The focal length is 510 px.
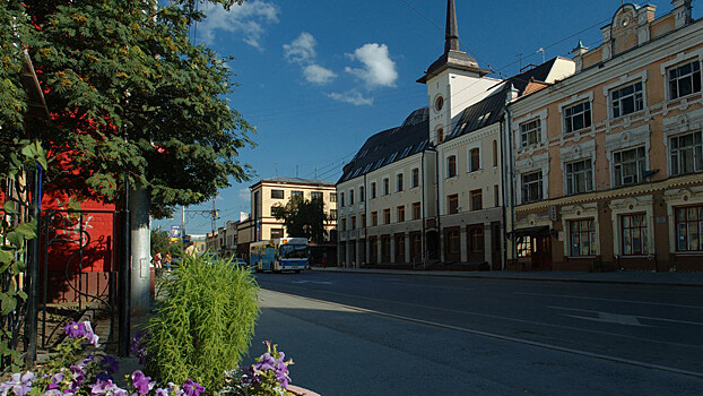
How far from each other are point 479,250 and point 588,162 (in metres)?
10.7

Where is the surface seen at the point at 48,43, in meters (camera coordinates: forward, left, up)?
(8.04, 4.74, 2.41)

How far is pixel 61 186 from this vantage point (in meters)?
11.0

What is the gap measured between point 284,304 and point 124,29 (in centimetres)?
833

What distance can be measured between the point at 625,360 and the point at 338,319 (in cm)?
581

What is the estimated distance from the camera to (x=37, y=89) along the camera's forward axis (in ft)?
17.3

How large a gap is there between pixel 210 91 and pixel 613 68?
75.7 feet

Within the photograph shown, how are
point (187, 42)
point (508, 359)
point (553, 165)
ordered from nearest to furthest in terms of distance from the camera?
point (508, 359)
point (187, 42)
point (553, 165)

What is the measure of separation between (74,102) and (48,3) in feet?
9.50

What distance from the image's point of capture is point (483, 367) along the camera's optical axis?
6328 mm

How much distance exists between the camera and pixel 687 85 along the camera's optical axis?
22656 mm

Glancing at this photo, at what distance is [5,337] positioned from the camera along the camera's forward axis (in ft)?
14.0

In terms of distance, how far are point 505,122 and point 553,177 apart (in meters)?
5.82

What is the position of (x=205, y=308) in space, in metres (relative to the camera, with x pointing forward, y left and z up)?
(3.88, 1.11, -0.83)

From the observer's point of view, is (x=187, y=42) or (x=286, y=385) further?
(x=187, y=42)

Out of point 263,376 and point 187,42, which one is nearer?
point 263,376

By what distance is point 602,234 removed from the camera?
2641 cm

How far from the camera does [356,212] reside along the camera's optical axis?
5697 centimetres

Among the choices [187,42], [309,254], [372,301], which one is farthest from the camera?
[309,254]

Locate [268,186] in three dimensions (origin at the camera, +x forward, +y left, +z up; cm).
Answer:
(7950, 1284, 183)

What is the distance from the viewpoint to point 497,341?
8125 millimetres

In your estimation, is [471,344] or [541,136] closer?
[471,344]

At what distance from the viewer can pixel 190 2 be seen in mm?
10898
